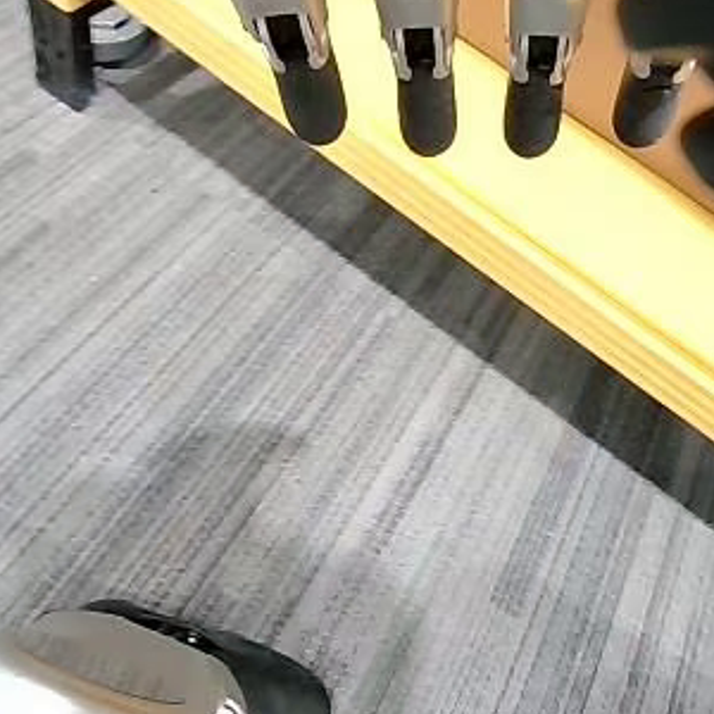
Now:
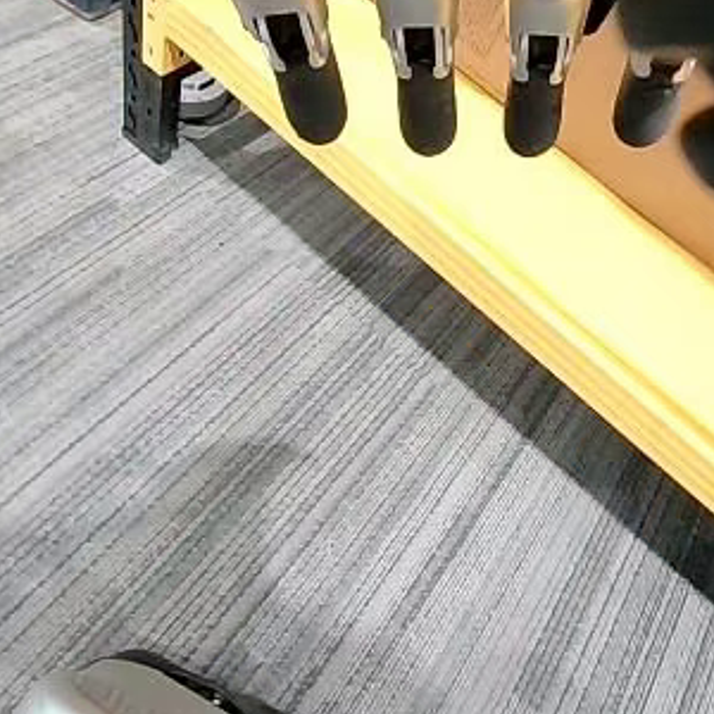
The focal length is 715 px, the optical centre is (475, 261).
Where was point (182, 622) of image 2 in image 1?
[150, 569]
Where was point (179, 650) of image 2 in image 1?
[150, 596]
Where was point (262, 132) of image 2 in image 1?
[189, 71]
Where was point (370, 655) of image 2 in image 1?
[346, 581]
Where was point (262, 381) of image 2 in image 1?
[212, 326]
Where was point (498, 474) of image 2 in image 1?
[461, 399]
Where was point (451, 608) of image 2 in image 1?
[423, 530]
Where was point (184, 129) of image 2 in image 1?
[102, 73]
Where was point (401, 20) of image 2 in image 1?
on the gripper
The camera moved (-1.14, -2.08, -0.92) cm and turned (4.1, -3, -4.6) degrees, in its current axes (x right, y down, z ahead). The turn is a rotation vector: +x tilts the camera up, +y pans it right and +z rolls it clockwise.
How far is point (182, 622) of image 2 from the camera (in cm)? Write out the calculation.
Match in image 1: (150, 569)
Lens distortion: small
Without the rotation = (150, 569) rotated by (-4.1, 3, 4.6) degrees = (159, 597)
Shift in y = 597 − 622 = -25 px
Pixels from centre = 597 − 261 = 336 px
Depth = (focal length × move down − pixels from centre × move ahead) ÷ shift = (715 × (-2.08) − 336 × (-0.92)) ÷ (-25) = (-1487.2 − (-309.12)) ÷ (-25) = -1178.08 ÷ (-25) = 47.1 cm
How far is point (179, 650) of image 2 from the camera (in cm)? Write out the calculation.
Match in image 1: (150, 596)
Lens distortion: small
Without the rotation = (150, 596) rotated by (-4.1, 3, 4.6) degrees = (156, 625)
Shift in y = 625 − 650 = -25 px
Pixels from centre = 625 − 261 = 364 px
Depth = (focal length × move down − pixels from centre × move ahead) ÷ shift = (715 × (-2.08) − 364 × (-0.92)) ÷ (-25) = (-1487.2 − (-334.88)) ÷ (-25) = -1152.32 ÷ (-25) = 46.1 cm
